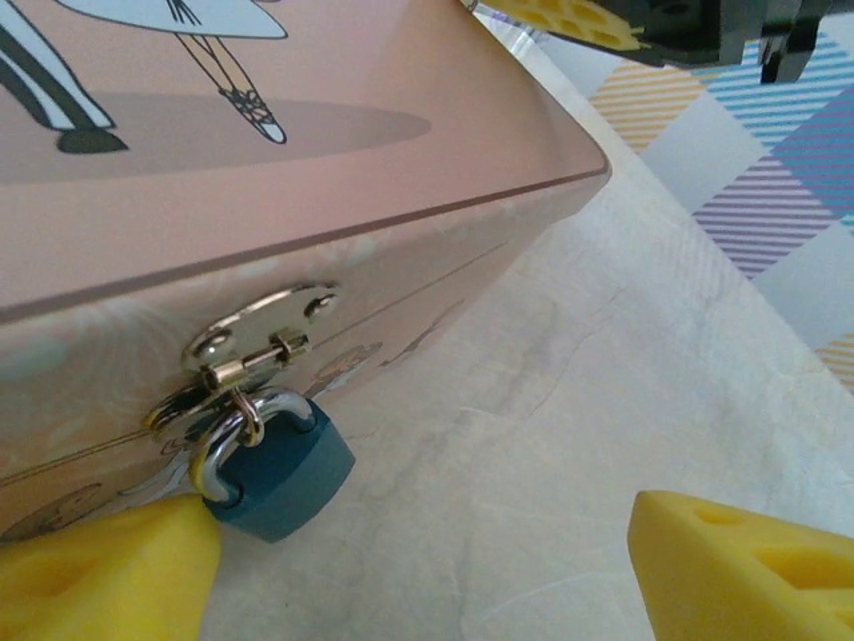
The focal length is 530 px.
Distance from the end of the fingers to the metal hasp at (260, 341), please. Report lengths in inches. Digits only.
1.8

How far does the hand have to reach forward to get level with the pink tin at (402, 134)? Report lengths in inches. Digits only.
1.1

vertical offset, wrist-cam image, gripper line to the padlock at (283, 470)
Report lengths in inches. Digits only. Use signs: + is down.
-0.5

Tell me which way, left or right, the TCP should go for the padlock at (283, 470).
left

For the fingers to point straight at the pink tin at (402, 134), how much horizontal and vertical travel is needed? Report lengths in inches. Digits only. Count right and down as positive.
-0.1, -2.4

